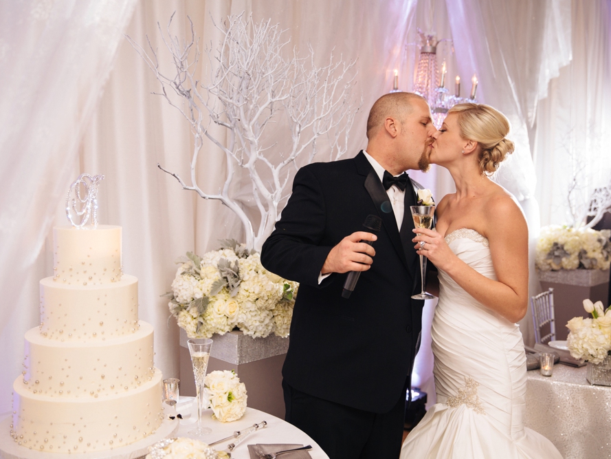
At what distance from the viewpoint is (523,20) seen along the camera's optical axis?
623 cm

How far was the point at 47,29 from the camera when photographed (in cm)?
247

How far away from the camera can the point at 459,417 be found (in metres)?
2.44

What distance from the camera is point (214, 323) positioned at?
9.49ft

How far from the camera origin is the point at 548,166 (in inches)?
275

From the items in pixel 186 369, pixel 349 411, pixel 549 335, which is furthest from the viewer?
pixel 549 335

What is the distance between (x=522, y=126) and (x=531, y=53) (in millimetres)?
1115

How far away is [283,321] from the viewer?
302 cm

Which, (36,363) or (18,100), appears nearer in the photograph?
(36,363)

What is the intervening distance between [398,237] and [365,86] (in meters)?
2.41

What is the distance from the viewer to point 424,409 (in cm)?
483

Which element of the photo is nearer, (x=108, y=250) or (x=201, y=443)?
(x=201, y=443)

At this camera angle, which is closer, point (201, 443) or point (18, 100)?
point (201, 443)

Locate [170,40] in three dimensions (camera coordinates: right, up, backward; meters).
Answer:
(-0.78, 1.09, -3.33)

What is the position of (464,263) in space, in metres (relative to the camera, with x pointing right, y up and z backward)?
(0.65, -0.14, -2.34)

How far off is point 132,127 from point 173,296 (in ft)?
3.23

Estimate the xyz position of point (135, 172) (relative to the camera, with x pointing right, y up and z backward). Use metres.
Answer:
(-0.96, 0.32, -3.25)

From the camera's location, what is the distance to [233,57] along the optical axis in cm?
312

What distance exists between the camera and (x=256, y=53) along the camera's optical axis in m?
3.00

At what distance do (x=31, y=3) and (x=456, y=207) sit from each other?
2.10 m

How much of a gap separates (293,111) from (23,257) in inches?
66.2

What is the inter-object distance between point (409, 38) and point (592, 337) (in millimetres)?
3175

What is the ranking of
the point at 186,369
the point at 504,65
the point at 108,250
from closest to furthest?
the point at 108,250 → the point at 186,369 → the point at 504,65
